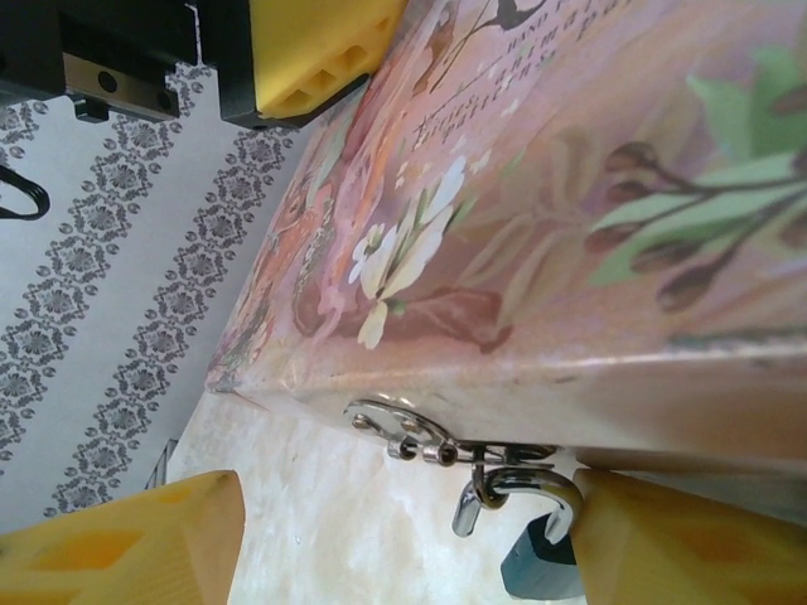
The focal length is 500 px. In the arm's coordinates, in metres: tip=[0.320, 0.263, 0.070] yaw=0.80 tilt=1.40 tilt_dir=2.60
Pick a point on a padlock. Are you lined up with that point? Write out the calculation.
Padlock: at (539, 567)
Where the gripper would land if it went straight down: (511, 531)
Offset right in the picture: about 0.003 m
Offset up in the picture: about -0.007 m
Picture right, in the arm's axes = (cos(yaw), sin(yaw)) = (cos(0.80), sin(0.80)) = (0.697, 0.717)
Picture up, in the arm's axes = (-sin(yaw), cos(yaw)) = (-0.717, 0.697)
Move = offset right * picture right + offset up * picture up = 0.003 * (0.697, 0.717) + (-0.007) * (-0.717, 0.697) = (0.007, -0.003) m
Target = tip + move = (0.320, 0.263) + (0.007, -0.003) = (0.327, 0.260) m
Length of the move = sqrt(0.007^2 + (-0.003)^2) = 0.008 m
Lined up (within 0.02 m)? 0.008 < 0.02, so yes
